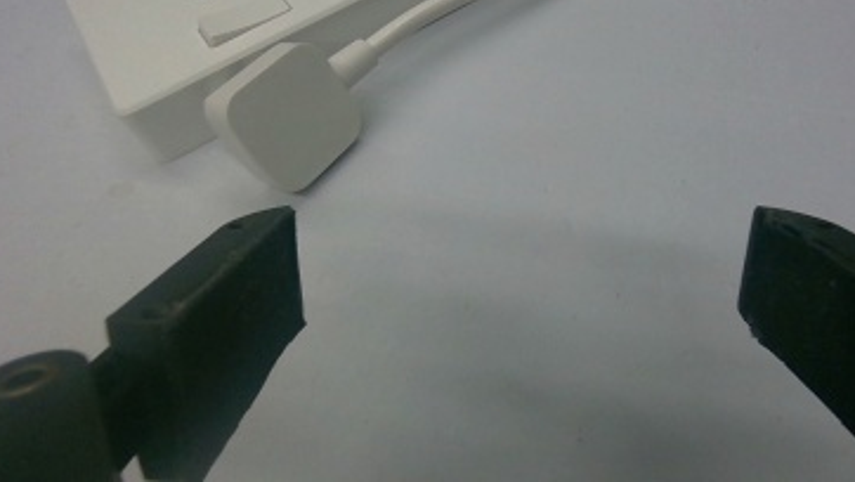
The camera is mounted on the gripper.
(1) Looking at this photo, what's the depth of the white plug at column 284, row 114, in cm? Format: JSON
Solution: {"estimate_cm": 15.0}
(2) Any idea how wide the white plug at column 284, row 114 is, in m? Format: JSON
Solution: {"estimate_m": 0.039}
